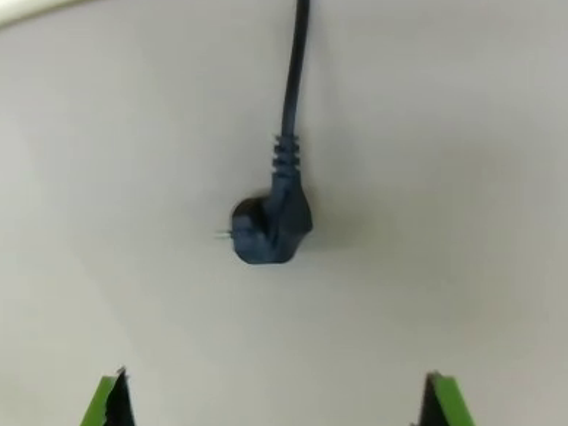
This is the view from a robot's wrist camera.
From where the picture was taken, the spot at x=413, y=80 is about 10.0 in away.
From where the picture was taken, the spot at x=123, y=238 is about 13.0 in away.
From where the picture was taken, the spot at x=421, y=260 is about 10.9 in away.
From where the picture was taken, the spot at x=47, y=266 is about 14.1 in away.
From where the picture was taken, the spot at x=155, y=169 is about 12.2 in away.
